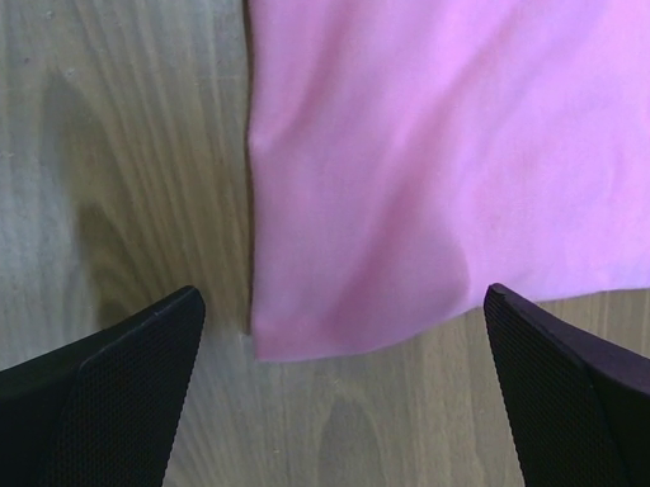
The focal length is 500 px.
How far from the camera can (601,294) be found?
8.40 inches

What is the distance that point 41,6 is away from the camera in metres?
0.129

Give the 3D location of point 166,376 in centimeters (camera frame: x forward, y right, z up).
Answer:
(12.6, -3.9, -3.2)

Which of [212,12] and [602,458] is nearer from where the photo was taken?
[602,458]

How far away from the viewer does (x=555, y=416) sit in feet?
0.309

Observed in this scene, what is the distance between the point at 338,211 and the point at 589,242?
0.101m

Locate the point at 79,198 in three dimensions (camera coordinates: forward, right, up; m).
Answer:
(0.144, -0.069, 0.013)

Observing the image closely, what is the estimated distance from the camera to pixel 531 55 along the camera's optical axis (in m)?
0.159

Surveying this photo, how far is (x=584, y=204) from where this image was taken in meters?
0.176

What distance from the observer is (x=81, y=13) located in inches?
5.20

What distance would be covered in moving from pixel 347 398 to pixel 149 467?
87mm

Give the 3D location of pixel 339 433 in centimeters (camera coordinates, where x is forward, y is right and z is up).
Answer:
(19.1, 0.6, -7.2)

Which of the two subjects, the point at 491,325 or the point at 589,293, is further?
the point at 589,293

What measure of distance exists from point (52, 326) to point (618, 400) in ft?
0.481

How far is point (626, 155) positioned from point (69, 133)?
185 mm

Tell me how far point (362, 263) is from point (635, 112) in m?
0.117

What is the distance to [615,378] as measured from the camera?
0.249 feet

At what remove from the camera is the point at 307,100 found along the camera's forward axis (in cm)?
14.5

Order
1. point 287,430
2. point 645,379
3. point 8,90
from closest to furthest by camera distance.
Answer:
point 645,379 → point 8,90 → point 287,430

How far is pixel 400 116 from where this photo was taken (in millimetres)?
152

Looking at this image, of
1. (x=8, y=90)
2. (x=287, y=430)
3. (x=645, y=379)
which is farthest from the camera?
(x=287, y=430)

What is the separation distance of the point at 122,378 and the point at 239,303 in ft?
0.209
